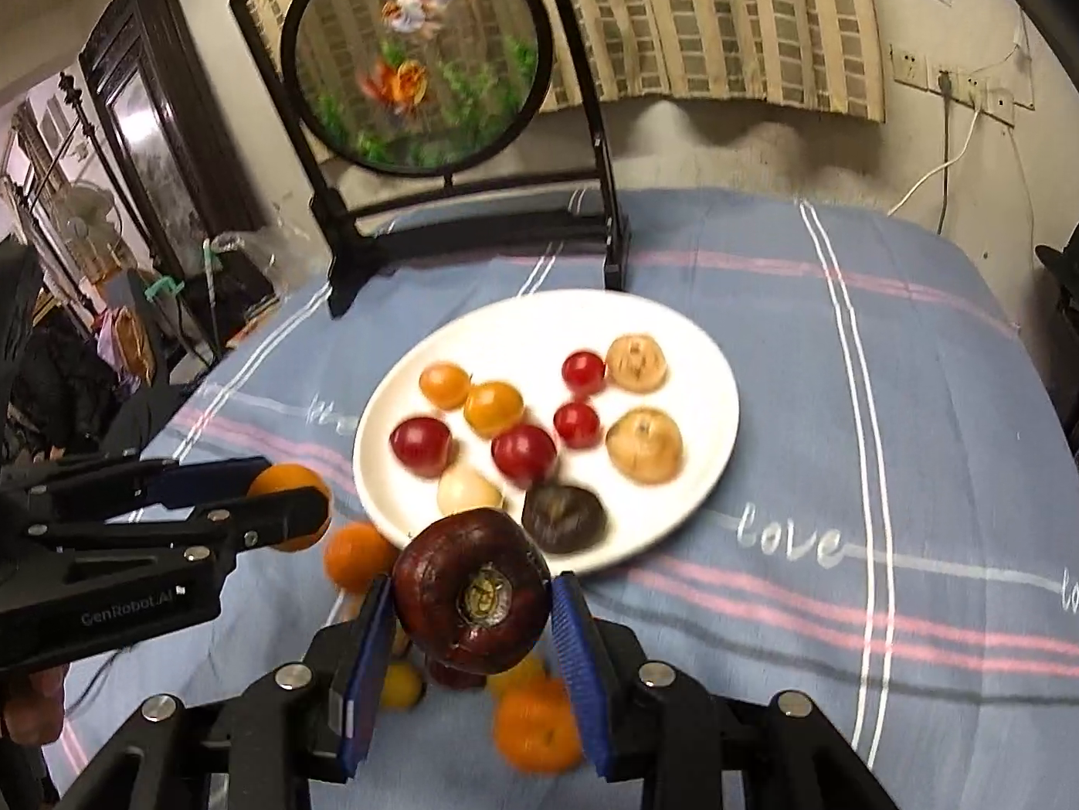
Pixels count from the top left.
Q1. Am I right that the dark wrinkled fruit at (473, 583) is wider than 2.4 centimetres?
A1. yep

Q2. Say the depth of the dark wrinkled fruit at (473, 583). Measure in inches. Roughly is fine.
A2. 4 inches

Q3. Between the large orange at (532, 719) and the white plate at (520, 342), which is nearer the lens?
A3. the large orange

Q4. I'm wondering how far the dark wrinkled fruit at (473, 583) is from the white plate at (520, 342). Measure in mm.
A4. 298 millimetres

